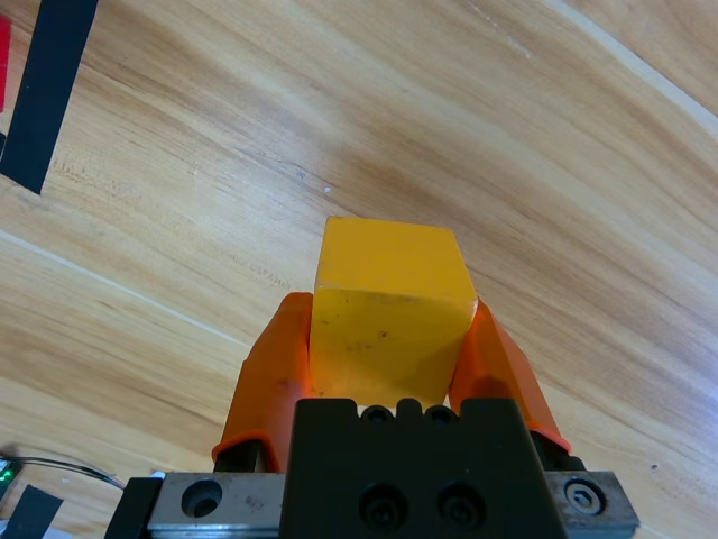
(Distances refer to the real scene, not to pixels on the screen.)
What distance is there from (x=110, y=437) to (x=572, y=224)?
0.980 feet

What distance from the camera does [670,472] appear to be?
11.63 inches

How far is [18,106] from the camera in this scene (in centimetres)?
19.5

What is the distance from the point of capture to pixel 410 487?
0.067 m

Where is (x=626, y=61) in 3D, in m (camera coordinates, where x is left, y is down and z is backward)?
(-0.117, -0.095, -0.191)

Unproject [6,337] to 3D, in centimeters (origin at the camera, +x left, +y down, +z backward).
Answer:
(19.8, 3.3, -24.4)

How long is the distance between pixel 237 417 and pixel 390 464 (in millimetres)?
40

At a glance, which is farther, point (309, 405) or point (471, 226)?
point (471, 226)

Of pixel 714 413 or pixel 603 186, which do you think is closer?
pixel 603 186

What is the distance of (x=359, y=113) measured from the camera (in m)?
0.198

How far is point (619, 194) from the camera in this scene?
215 millimetres

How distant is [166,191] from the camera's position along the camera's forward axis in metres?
0.211

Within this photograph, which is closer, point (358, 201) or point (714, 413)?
point (358, 201)

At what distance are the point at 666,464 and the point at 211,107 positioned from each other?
0.353 meters

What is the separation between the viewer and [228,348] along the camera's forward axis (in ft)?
0.815

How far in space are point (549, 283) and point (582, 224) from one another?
1.38 inches

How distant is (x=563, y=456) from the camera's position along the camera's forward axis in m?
0.090

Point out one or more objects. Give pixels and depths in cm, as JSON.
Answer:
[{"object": "yellow cube", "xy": [387, 319], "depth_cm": 12.2}]
